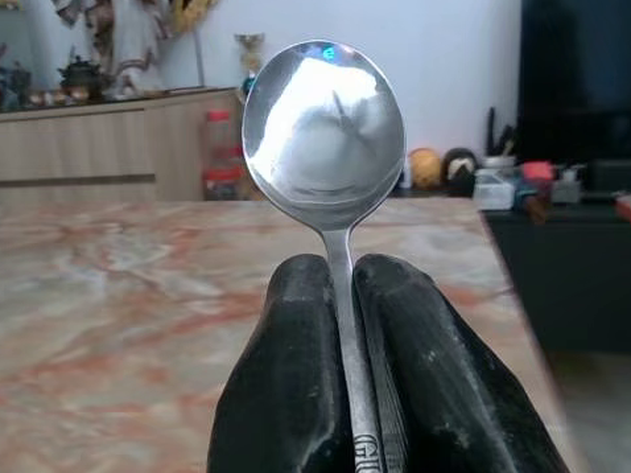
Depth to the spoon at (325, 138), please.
4.9 inches
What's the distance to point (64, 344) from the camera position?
17.5 inches
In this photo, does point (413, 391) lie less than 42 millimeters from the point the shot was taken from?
no
